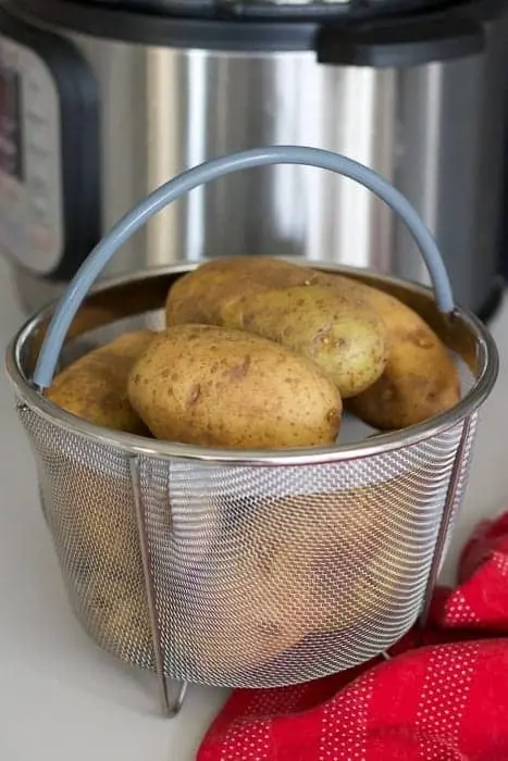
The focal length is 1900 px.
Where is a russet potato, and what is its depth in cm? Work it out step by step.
Pixel: (286, 315)
Edges: (184, 276), (386, 352)
Size in pixels = √((386 - 184)² + (352 - 276)²) = 216 px
Physical size ≈ 10.2 cm
Distance = focal length · physical size / size in pixels = 1900 · 10.2 / 216 = 89.7 cm
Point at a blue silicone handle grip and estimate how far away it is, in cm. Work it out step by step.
Pixel: (210, 175)
Edges: (60, 299), (393, 188)
Size in pixels = √((393 - 60)² + (299 - 188)²) = 351 px
Physical size ≈ 15.5 cm
Distance = focal length · physical size / size in pixels = 1900 · 15.5 / 351 = 83.9 cm
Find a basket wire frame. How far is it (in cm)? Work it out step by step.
Pixel: (251, 515)
Edges: (82, 620), (486, 341)
Size in pixels = √((486 - 82)² + (620 - 341)²) = 491 px
Physical size ≈ 21.7 cm
Distance = focal length · physical size / size in pixels = 1900 · 21.7 / 491 = 84.0 cm
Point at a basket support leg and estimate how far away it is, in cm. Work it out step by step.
Pixel: (151, 600)
Edges: (132, 457), (171, 715)
Size in pixels = √((171 - 132)² + (715 - 457)²) = 261 px
Physical size ≈ 12.1 cm
Distance = focal length · physical size / size in pixels = 1900 · 12.1 / 261 = 88.1 cm
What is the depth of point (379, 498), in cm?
83.0
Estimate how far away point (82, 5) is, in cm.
106.7
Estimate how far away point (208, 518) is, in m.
0.81
